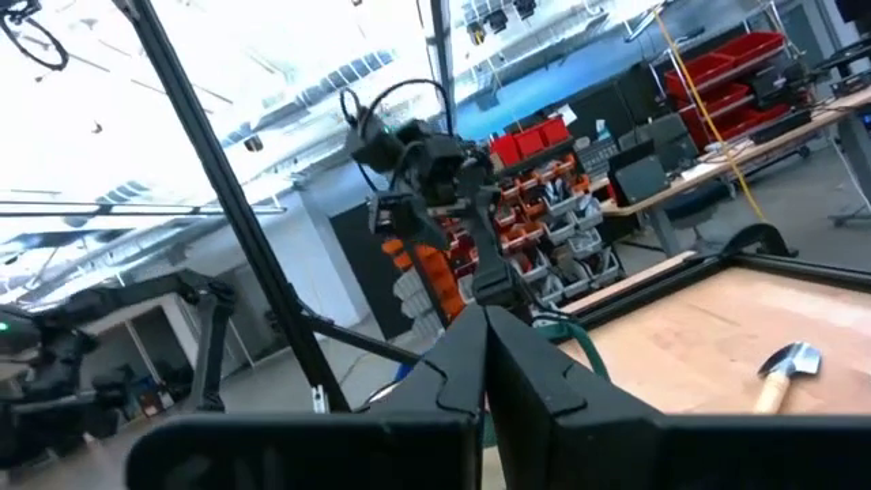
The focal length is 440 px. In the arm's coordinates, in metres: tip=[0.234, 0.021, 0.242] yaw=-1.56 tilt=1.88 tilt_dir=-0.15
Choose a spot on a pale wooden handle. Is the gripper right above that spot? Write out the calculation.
Pale wooden handle: pixel (776, 387)
Going straight down, the gripper lands: below the image
Gap right in the image: about 0.212 m
Gap up in the image: about 0.280 m
Image right, in the arm's axes = (cos(yaw), sin(yaw)) = (cos(-1.56), sin(-1.56)) = (0.011, -1.000)
Image up, in the arm's axes = (-sin(yaw), cos(yaw)) = (1.000, 0.011)
Move = gap right * image right + gap up * image up = 0.212 * (0.011, -1.000) + 0.280 * (1.000, 0.011) = (0.282, -0.209) m
New position = tip + move = (0.234, 0.021) + (0.282, -0.209) = (0.516, -0.188) m
Distance to move = sqrt(0.282^2 + (-0.209)^2) = 0.351 m
Lined up (within 0.02 m)? 0.351 >= 0.02, so no
